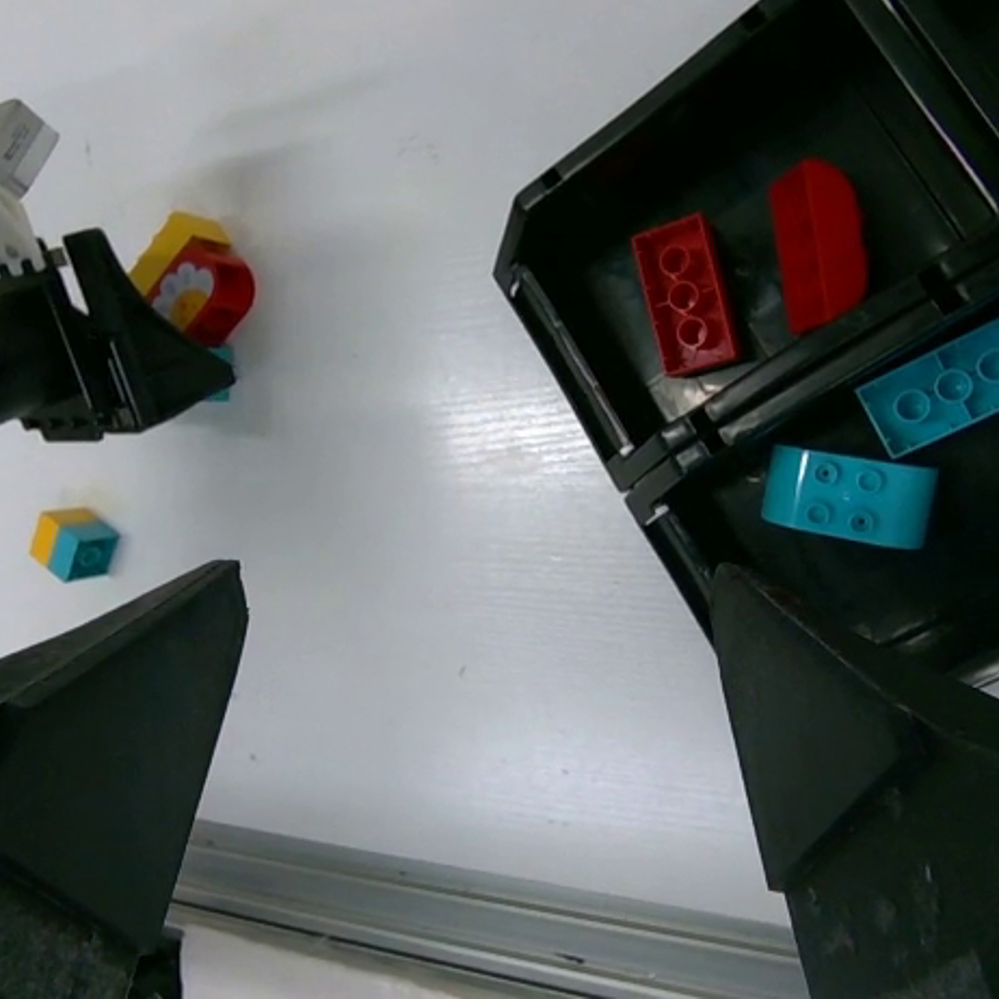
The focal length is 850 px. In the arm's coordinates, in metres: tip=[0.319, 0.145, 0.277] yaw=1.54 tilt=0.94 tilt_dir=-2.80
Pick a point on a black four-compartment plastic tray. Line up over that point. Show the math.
Black four-compartment plastic tray: at (870, 70)
Going straight down, the gripper lands at: (754, 506)
Error right in the picture: about 0.050 m
Error up in the picture: about 0.164 m
Picture right, in the arm's axes = (cos(yaw), sin(yaw)) = (cos(1.54), sin(1.54)) = (0.031, 1.000)
Picture up, in the arm's axes = (-sin(yaw), cos(yaw)) = (-1.000, 0.031)
Move = error right * picture right + error up * picture up = 0.050 * (0.031, 1.000) + 0.164 * (-1.000, 0.031) = (-0.162, 0.055) m
Target = tip + move = (0.319, 0.145) + (-0.162, 0.055) = (0.157, 0.200) m
Length of the move = sqrt((-0.162)^2 + 0.055^2) = 0.171 m
Lined up before the move (within 0.02 m)? 0.171 >= 0.02, so no
